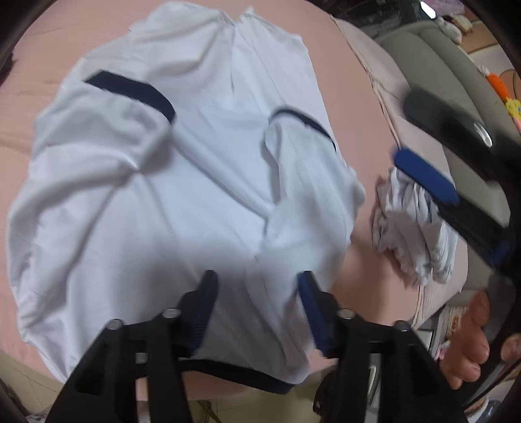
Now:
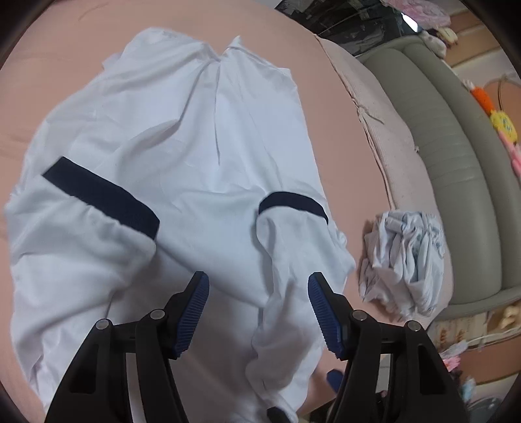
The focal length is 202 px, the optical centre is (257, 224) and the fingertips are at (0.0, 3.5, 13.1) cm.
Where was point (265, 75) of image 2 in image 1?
[277, 38]
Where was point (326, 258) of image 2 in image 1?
[334, 177]
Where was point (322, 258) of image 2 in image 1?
[329, 176]
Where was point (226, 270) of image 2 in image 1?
[233, 169]
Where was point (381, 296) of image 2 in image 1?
[395, 245]
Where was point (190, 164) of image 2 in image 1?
[208, 94]
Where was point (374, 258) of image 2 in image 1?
[386, 203]
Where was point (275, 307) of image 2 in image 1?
[281, 208]
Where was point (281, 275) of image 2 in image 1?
[287, 172]
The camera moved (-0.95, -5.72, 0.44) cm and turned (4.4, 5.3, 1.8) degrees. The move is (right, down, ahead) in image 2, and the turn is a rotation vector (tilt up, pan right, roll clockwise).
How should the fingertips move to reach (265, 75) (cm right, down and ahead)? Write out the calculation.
Same point in image 1: (277, 38)
Lens distortion: too large to triangulate
Depth ~ 21.5 cm
Right of the camera ~ 1.1 cm
Down from the camera ~ -19.9 cm
From the fingertips = (right, down, depth) - fingertips = (1.1, -19.9, 21.5) - (0.0, 3.5, 13.1) = (1.1, -23.4, 8.4) cm
Between the fingers? no
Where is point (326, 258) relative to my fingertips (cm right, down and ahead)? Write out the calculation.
Same point in image 1: (334, 177)
Lens distortion: too large to triangulate
Depth ~ 15.5 cm
Right of the camera ~ 5.6 cm
Down from the camera ~ 2.7 cm
From the fingertips = (right, down, depth) - fingertips = (5.6, 2.7, 15.5) - (0.0, 3.5, 13.1) = (5.6, -0.8, 2.4) cm
Between the fingers? no
